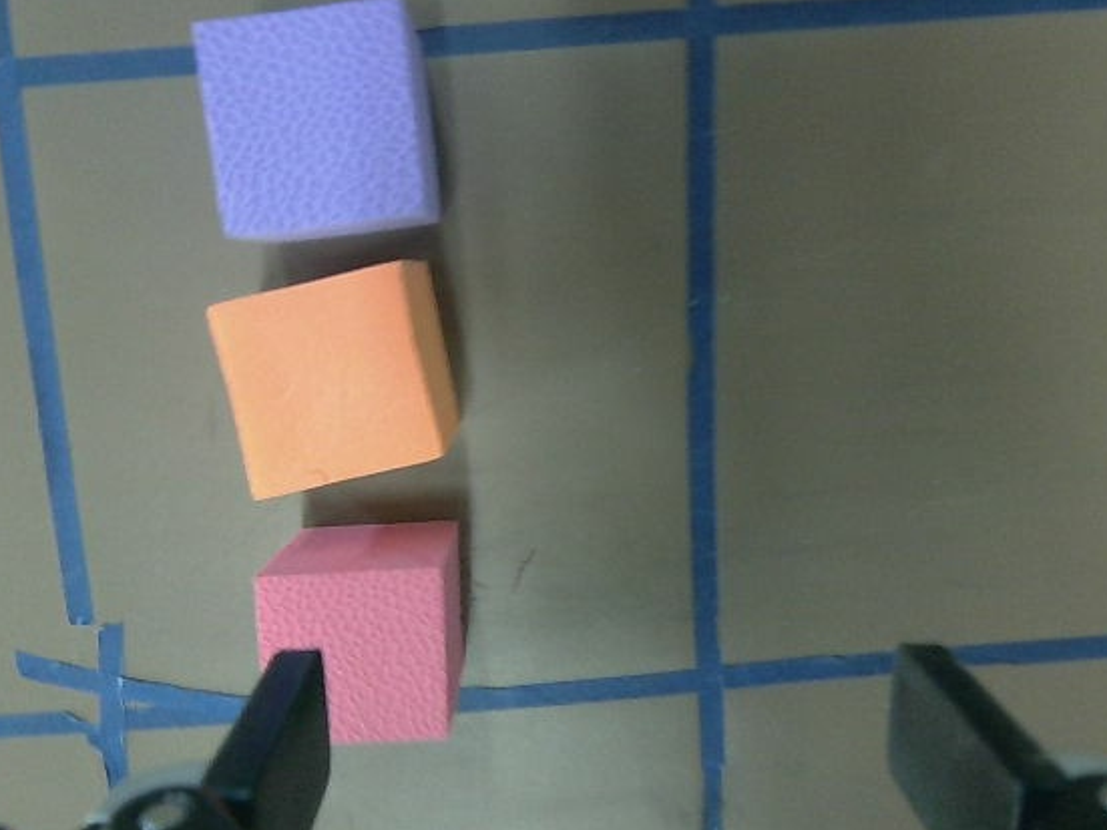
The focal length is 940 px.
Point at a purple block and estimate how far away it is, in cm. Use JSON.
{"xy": [316, 109], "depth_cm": 26.1}
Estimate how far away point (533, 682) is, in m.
0.36
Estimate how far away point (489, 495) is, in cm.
34.9
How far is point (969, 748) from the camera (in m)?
0.12
